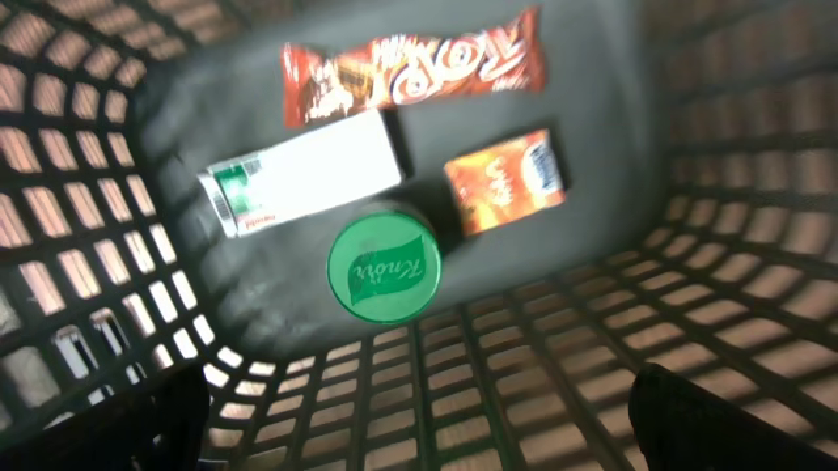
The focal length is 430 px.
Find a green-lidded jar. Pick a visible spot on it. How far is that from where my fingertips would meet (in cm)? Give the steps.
Where the fingertips would meet: at (418, 386), depth ≈ 9.5 cm
Green-lidded jar: at (385, 259), depth ≈ 23.7 cm
Ahead = object depth - fingertip depth = 23.7 - 9.5 = 14.2 cm
Right of the fingertips ≈ -1.9 cm
Down from the fingertips ≈ -2.1 cm
Total distance = sqrt(ahead^2 + right^2 + down^2) = sqrt(14.2^2 + (-1.9)^2 + (-2.1)^2) = 14.5 cm
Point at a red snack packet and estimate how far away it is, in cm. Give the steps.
Location: (409, 67)
Edges: (285, 85), (539, 48)
Size in pixels = sqrt((539 - 285)^2 + (85 - 48)^2) = 257 px
True size ≈ 17.4 cm
Depth = focal length * true size / size in pixels = 430 * 17.4 / 257 = 29.1 cm
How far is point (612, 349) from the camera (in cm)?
22.0
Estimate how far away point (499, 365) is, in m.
0.239
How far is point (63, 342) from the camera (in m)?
0.206
